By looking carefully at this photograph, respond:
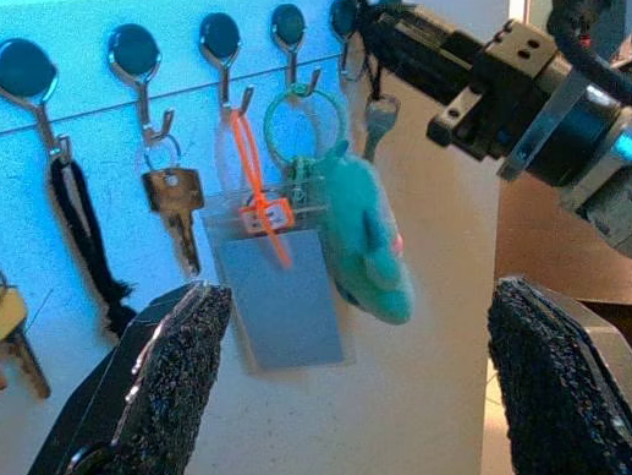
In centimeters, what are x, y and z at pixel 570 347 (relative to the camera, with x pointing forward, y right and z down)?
(8.3, 4.1, 1.8)

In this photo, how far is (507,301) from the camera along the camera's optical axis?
10.2 cm

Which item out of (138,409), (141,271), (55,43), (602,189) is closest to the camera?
(138,409)

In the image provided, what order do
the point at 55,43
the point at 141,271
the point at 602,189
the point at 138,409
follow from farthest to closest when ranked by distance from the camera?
the point at 602,189 > the point at 141,271 > the point at 55,43 > the point at 138,409

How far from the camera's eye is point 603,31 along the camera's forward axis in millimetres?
194

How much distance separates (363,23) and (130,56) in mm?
147

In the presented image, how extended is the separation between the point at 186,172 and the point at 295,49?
97mm

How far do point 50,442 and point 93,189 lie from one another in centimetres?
13.7

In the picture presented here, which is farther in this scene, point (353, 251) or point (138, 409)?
point (353, 251)

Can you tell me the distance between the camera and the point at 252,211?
0.789 ft

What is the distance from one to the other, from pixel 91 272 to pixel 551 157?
8.68 inches

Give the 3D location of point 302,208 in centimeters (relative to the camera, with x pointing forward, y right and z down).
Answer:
(24.9, -0.7, -1.4)

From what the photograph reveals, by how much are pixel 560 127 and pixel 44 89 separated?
22.4 cm

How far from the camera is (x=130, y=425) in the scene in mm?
69

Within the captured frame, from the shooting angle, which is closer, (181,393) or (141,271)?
(181,393)

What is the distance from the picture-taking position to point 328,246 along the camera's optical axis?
257 mm

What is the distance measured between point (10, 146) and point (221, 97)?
9.5 centimetres

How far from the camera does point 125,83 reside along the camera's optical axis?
189mm

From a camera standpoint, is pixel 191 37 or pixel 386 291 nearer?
pixel 191 37

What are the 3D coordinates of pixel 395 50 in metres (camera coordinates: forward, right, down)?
(0.276, 0.043, -0.102)

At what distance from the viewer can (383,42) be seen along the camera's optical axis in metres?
0.278

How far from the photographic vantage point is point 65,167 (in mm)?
174

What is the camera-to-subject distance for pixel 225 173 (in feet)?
0.792
